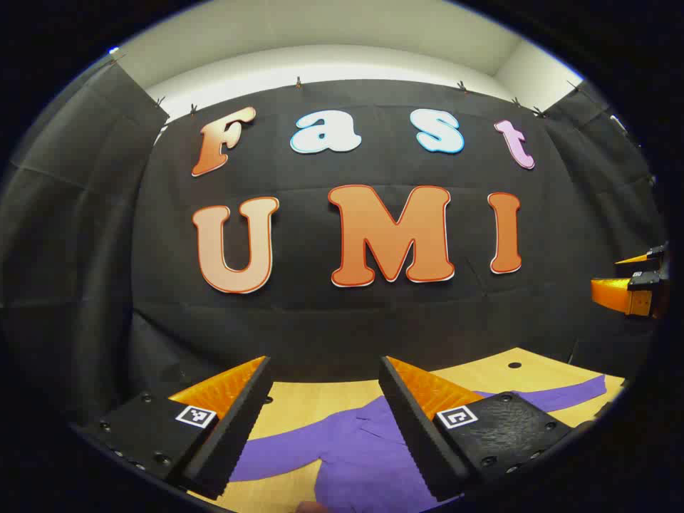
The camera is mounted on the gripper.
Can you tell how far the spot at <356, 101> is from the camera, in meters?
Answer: 0.736 meters
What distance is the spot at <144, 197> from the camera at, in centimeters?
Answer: 68.5 centimeters
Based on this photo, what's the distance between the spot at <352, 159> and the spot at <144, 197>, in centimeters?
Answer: 90.0 centimeters
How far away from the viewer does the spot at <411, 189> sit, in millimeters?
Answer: 709 millimeters
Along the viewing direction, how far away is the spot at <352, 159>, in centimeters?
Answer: 71.2 centimeters
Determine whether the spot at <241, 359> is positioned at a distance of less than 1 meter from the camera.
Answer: yes
